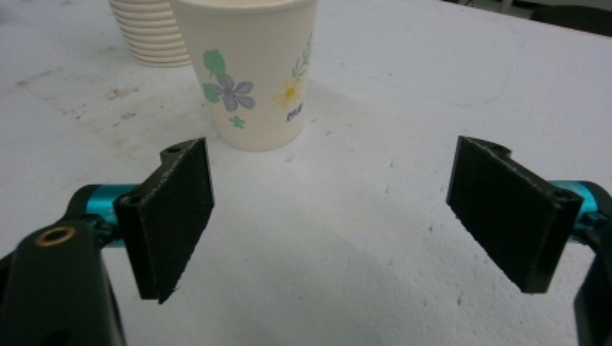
**Question:** I wonder if the spot at pixel column 394, row 91 is further away from the camera than the spot at pixel column 303, row 206. Return a boolean.
**Answer:** true

**Question:** Tell me the distance between the camera and the spot at pixel column 220, row 209. No need to be exact. Say it as you would aloud.
**Answer:** one hundred forty-seven millimetres

**Question:** Need to know the nearer one: the spot at pixel column 173, row 271 or the spot at pixel column 387, row 78.
**Answer:** the spot at pixel column 173, row 271

**Question:** If I'm looking through this camera, how far away is the spot at pixel column 507, row 75? No need to be exact. Say it as you would aloud.
**Answer:** two hundred forty millimetres

**Question:** What's the depth to the spot at pixel column 546, row 110? No need to be exact. Say it as you would aloud.
**Answer:** two hundred eleven millimetres

